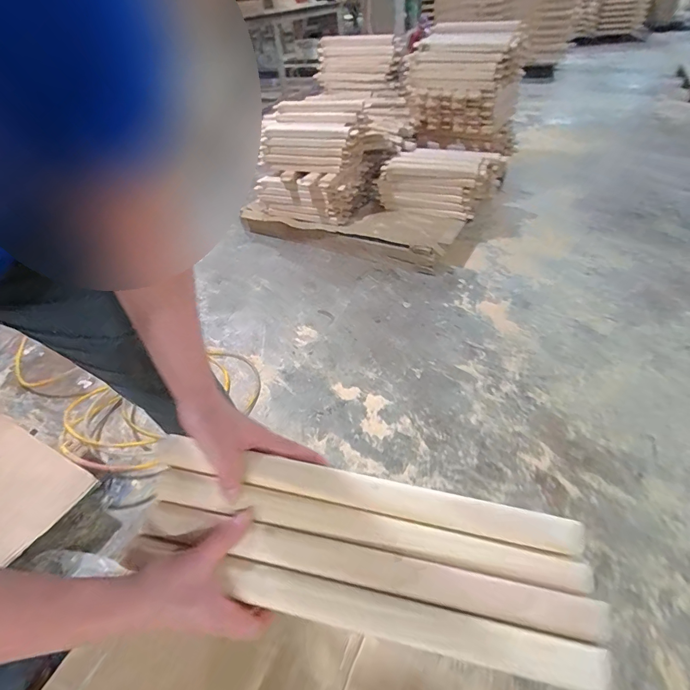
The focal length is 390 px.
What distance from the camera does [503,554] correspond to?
14.48 inches

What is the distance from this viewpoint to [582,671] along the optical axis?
309 millimetres

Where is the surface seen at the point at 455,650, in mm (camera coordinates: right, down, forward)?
(90, 248, 321)

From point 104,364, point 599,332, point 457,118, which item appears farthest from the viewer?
point 457,118

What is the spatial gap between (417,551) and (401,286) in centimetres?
120.8

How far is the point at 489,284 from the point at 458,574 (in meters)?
1.26

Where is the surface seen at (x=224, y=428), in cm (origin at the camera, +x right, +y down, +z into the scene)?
(-12.2, 8.4, 39.7)

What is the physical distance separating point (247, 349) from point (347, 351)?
33.2 cm

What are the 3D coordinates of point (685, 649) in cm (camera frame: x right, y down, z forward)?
(55.4, 49.5, 64.1)

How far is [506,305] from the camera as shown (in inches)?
53.02

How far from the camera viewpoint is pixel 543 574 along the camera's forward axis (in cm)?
35.9

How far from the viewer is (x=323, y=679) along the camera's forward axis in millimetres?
565

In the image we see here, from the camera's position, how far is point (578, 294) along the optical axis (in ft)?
4.41

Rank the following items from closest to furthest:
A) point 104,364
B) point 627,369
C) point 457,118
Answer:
point 104,364 → point 627,369 → point 457,118

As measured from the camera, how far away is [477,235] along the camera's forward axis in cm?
180.0

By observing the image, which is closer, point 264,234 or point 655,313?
point 655,313

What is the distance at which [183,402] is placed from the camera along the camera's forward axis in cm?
39.8

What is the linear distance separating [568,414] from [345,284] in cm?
85.8

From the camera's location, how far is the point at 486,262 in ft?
5.38

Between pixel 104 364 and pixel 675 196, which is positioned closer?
pixel 104 364

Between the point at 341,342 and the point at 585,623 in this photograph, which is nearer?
the point at 585,623

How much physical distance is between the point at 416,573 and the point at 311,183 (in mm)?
1454

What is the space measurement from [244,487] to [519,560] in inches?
10.51
